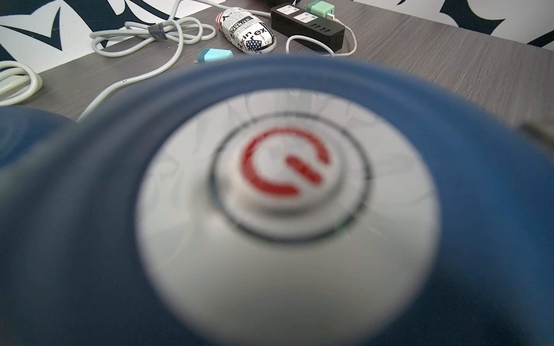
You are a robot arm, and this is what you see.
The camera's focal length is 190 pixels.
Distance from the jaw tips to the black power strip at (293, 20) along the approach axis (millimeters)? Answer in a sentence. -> Along the gripper's pointing direction, the black power strip at (293, 20) lies ahead of the fingertips by 372 mm.
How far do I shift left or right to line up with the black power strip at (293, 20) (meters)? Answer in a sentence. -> To line the gripper up with the black power strip at (293, 20), it needs to move 0.021 m to the right.
